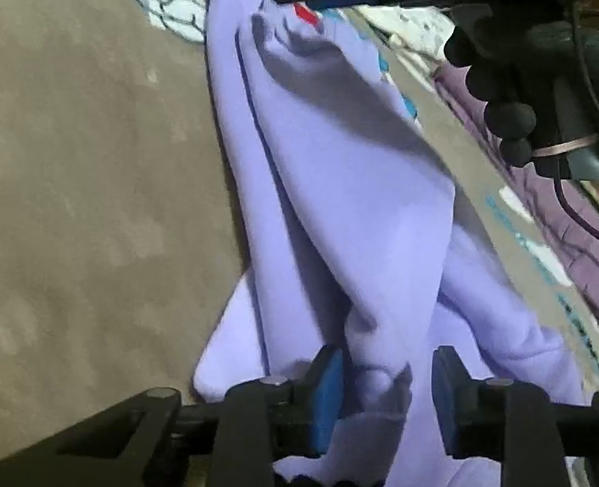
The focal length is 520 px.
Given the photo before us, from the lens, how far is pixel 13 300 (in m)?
0.133

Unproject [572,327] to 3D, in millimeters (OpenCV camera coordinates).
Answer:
(282, 90, 487)

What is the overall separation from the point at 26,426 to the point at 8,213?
6.8cm

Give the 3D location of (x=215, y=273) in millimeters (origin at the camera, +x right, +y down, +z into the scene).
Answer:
(-33, 11, 200)

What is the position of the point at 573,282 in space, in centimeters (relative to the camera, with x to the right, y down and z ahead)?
(34.3, 5.0, 59.1)

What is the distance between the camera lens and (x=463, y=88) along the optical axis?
28.49 inches

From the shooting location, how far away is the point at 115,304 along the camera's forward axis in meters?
0.159

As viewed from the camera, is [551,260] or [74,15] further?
[551,260]

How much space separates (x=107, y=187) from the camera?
187mm

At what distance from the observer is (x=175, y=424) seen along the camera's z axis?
9.1cm

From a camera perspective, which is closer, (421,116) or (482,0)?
(482,0)

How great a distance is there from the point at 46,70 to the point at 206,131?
0.089m

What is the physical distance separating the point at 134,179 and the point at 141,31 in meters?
0.125

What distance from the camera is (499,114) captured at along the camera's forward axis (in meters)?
0.263

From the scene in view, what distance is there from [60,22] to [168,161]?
0.320 feet

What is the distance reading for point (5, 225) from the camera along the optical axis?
0.476 ft

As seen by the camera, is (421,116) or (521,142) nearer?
(521,142)

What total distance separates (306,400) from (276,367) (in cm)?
7.4

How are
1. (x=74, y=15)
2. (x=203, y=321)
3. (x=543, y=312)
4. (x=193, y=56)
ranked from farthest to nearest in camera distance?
(x=543, y=312)
(x=193, y=56)
(x=74, y=15)
(x=203, y=321)

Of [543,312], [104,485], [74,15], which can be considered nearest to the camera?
[104,485]

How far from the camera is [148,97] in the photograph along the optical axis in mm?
240

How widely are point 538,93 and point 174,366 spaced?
0.228 m

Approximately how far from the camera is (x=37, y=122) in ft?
0.586
